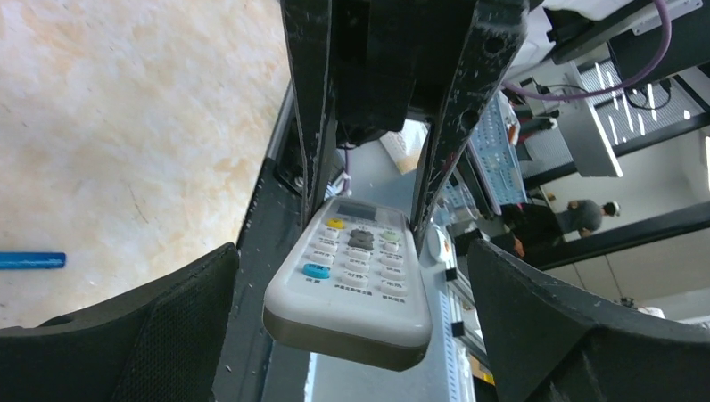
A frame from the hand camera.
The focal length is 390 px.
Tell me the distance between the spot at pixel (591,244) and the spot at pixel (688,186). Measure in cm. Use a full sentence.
In the real scene, the spot at pixel (591,244) and the spot at pixel (688,186) are separated by 119.5 cm, point to point.
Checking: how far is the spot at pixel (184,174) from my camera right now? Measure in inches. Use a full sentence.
Looking through the camera, the spot at pixel (184,174) is about 13.8 in away.
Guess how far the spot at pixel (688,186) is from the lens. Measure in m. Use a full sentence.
The spot at pixel (688,186) sits 4.056 m from the camera.
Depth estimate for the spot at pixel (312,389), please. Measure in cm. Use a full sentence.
In this image, the depth of the spot at pixel (312,389) is roughly 38.2 cm.
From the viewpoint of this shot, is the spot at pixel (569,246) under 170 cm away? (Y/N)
N
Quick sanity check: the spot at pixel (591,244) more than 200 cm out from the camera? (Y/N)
Y
